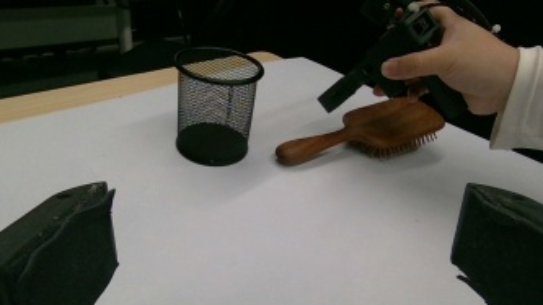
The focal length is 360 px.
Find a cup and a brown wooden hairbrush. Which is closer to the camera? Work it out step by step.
Cup: at (224, 137), depth ≈ 36.6 cm
Brown wooden hairbrush: at (388, 126), depth ≈ 44.4 cm
Depths: 36.6 < 44.4
Closer: cup
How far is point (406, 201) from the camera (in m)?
0.39
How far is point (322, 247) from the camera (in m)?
0.32
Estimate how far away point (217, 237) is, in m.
0.31
